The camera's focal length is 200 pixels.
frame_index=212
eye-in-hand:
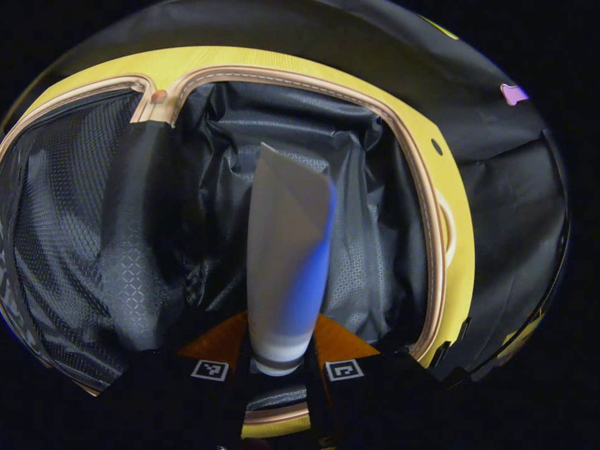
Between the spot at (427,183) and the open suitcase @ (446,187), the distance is 301 millimetres.
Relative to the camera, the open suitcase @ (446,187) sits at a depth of 356 millimetres.
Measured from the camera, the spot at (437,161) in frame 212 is 363 millimetres away.
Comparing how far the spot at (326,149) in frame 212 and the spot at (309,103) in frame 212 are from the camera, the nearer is the spot at (309,103) in frame 212.
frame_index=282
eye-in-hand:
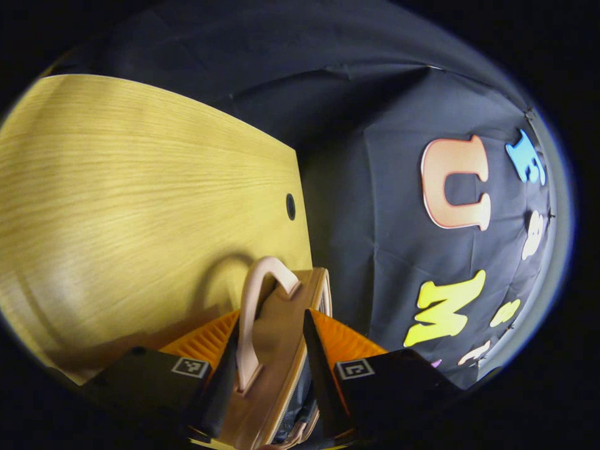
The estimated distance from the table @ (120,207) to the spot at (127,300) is 50 millimetres.
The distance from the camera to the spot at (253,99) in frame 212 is 135 millimetres.
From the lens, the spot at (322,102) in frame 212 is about 154 millimetres away.
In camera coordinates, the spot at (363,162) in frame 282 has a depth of 418 millimetres.
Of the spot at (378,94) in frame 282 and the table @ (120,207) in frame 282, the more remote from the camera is the spot at (378,94) in frame 282.
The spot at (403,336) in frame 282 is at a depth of 525 millimetres.
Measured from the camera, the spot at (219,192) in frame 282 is 148 millimetres away.
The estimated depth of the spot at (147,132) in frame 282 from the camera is 73 millimetres.
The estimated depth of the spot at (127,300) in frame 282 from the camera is 59 millimetres.
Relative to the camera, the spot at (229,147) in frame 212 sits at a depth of 143 millimetres.
